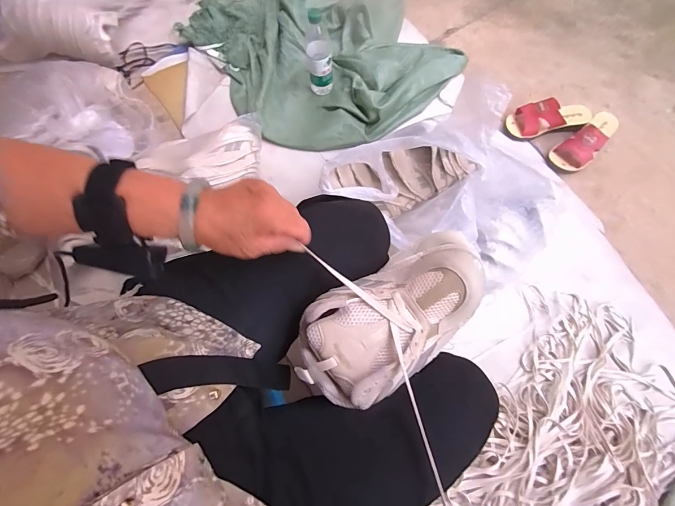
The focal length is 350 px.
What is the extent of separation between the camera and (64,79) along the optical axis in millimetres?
710

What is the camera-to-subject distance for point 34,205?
259 millimetres

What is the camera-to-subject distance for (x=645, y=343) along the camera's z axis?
0.784 metres

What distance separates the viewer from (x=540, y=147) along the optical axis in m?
0.965

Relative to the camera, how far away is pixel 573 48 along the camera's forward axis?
1.063 m

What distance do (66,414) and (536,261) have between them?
863 mm

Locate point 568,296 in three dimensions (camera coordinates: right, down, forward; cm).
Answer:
(53.3, 10.0, 80.8)

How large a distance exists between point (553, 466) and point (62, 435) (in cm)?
81.2

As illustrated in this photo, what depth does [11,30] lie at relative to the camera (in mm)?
976

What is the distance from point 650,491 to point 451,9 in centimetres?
133.3

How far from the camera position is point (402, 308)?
355mm

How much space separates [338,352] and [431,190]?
58.9 cm

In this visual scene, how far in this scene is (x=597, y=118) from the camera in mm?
932

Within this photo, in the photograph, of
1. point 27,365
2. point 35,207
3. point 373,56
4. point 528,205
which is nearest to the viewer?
point 27,365

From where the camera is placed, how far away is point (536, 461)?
0.666 m

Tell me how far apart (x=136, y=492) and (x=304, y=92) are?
990 millimetres

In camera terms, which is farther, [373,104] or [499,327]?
[373,104]

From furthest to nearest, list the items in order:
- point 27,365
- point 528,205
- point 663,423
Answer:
1. point 663,423
2. point 528,205
3. point 27,365

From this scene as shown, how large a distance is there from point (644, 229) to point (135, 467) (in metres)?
1.112

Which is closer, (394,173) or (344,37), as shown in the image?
(394,173)

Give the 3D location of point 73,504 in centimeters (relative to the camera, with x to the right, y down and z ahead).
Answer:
(-12.0, 11.4, 15.9)

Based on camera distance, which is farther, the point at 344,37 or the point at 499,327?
the point at 344,37

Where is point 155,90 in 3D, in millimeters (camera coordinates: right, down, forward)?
(-534, -475, 1029)
